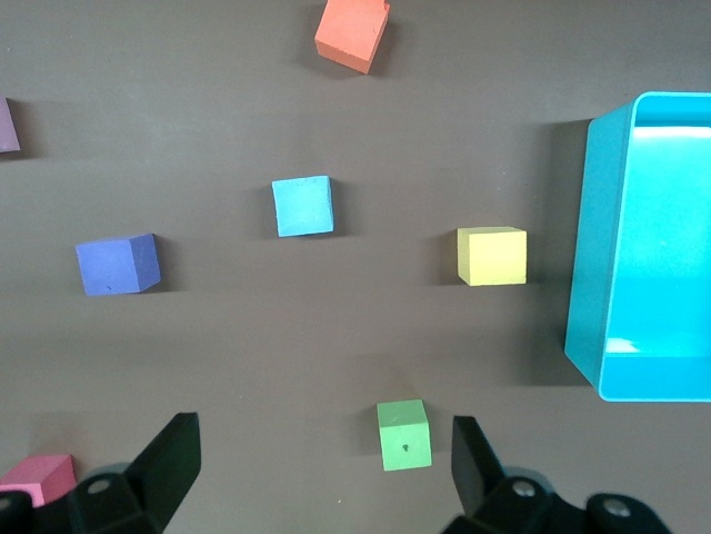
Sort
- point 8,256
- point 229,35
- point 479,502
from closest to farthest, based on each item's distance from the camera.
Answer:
1. point 479,502
2. point 229,35
3. point 8,256

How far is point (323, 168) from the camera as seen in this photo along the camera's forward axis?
20.50 inches

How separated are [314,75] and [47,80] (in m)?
0.313

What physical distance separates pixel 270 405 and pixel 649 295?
52.0cm

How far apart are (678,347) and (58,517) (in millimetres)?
684

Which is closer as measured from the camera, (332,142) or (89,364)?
(332,142)

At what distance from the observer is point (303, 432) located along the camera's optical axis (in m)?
0.589

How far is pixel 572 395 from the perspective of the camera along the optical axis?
0.582 m

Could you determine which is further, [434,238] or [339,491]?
[339,491]

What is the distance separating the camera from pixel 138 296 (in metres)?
0.549

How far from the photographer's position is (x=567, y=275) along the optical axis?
0.550 m

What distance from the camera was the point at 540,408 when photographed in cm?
58.5

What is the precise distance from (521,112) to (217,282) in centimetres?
42.7

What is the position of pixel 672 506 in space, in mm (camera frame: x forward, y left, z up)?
(618, -455, -344)

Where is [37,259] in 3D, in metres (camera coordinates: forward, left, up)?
(0.539, 0.406, 0.011)

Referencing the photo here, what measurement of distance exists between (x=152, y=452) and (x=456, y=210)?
0.465 m

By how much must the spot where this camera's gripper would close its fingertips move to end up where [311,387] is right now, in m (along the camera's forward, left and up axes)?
(0.412, 0.052, -0.100)

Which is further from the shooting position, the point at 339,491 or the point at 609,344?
the point at 339,491

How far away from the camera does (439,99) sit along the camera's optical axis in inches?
19.93

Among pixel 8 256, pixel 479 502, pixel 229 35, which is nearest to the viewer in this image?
pixel 479 502

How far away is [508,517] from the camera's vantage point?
9.4cm

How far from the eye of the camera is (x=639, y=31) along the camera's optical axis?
19.42 inches

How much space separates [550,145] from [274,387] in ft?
1.529

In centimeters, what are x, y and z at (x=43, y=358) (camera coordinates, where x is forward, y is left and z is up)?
(56.4, 41.6, -11.9)

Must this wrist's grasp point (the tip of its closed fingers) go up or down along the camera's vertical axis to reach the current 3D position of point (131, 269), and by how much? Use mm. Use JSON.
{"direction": "up", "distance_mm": 59}

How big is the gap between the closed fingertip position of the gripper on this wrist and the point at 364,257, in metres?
0.386

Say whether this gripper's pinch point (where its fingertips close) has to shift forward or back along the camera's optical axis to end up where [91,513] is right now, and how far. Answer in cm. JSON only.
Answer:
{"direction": "back", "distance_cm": 6.9}
